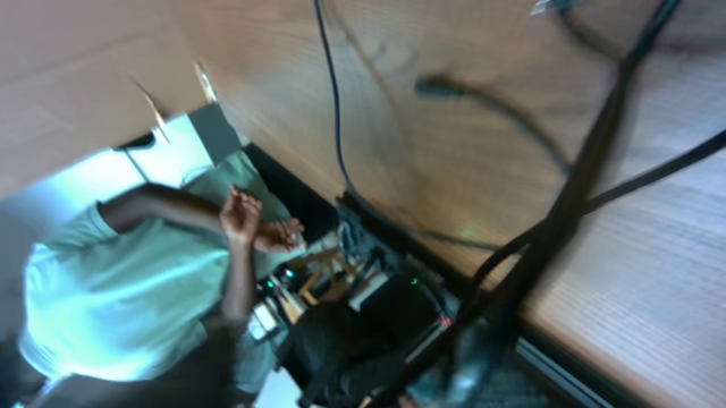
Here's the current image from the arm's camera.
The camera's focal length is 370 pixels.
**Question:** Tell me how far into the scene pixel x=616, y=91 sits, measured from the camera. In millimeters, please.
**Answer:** 161 mm

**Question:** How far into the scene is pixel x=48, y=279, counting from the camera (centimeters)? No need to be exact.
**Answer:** 83 cm

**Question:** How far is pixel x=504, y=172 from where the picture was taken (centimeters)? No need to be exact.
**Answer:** 24 cm

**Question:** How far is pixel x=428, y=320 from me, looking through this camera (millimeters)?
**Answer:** 349 mm

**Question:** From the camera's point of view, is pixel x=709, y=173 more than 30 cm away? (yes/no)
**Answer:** no

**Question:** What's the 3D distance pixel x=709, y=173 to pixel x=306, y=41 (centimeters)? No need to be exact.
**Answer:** 29 cm

